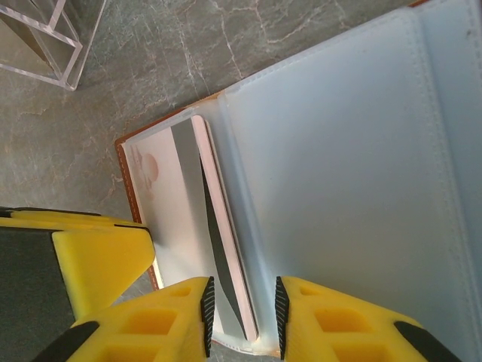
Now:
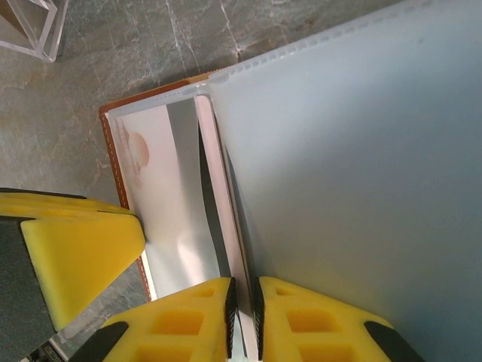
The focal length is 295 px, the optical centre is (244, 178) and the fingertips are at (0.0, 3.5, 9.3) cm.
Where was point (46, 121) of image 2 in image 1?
[62, 142]
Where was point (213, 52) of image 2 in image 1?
[221, 79]
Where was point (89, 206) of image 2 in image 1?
[105, 221]
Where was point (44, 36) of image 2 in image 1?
[68, 69]
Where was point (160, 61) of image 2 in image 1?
[175, 87]
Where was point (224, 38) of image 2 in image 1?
[230, 68]
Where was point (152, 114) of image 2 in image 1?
[161, 136]
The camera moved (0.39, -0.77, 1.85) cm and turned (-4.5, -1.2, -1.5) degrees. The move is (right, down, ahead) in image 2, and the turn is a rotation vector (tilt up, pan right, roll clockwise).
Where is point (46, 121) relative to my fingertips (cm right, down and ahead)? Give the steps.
Same point in image 1: (62, 142)
Lens distortion: small
Corrected for the turn = (62, 142) rotated by (4.5, 1.2, 1.5) degrees = (69, 114)
Disparity in x = 69 - 46 = 23 px
Pixels from centre = 69 - 244 = -175 px
Depth = (focal length * move right - pixels from centre * move ahead) / disparity = (295 * 0.39 - (-175) * 1.85) / 23 = (115.05 - (-323.75)) / 23 = 438.8 / 23 = 19.1 cm
Right of the camera ≈ -13.0 cm
Down from the camera ≈ -3.8 cm
Offset = (right, down, depth) - fingertips = (-13.0, -3.8, 19.1) - (0.0, 3.5, 9.3) = (-13.0, -7.3, 9.8) cm
Would the fingertips close on that exact spot? no
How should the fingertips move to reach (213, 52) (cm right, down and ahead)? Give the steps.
Same point in image 1: (221, 79)
Lens distortion: small
Corrected for the turn = (221, 79) rotated by (4.5, 1.2, 1.5) degrees = (230, 52)
Disparity in x = 230 - 213 = 17 px
Pixels from centre = 230 - 244 = -14 px
Depth = (focal length * move right - pixels from centre * move ahead) / disparity = (295 * 0.39 - (-14) * 1.85) / 17 = (115.05 - (-25.9)) / 17 = 140.95 / 17 = 8.3 cm
Right of the camera = (x - centre x) * depth / focal length = (213 - 244) * 8.3 / 295 = -0.9 cm
Down from the camera = (y - centre y) * depth / focal length = (52 - 178) * 8.3 / 295 = -3.5 cm
Offset = (right, down, depth) - fingertips = (-0.9, -3.5, 8.3) - (0.0, 3.5, 9.3) = (-0.9, -7.0, -1.0) cm
Would the fingertips close on that exact spot? no
